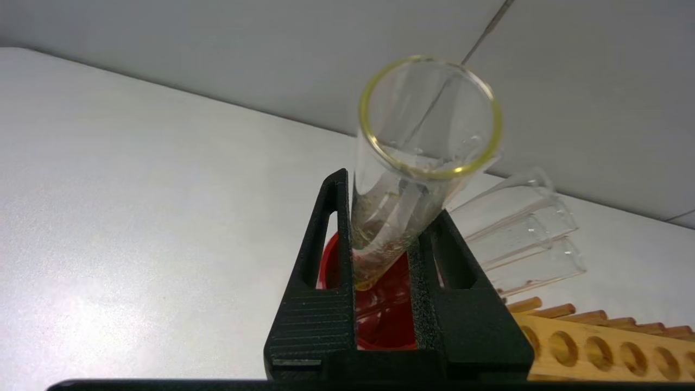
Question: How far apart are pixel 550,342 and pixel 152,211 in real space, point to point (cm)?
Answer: 30.8

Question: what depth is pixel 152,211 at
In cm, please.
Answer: 28.3

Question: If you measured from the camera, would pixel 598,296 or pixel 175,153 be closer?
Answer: pixel 175,153

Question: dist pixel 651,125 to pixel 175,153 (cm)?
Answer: 44.6

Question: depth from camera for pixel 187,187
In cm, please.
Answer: 30.1

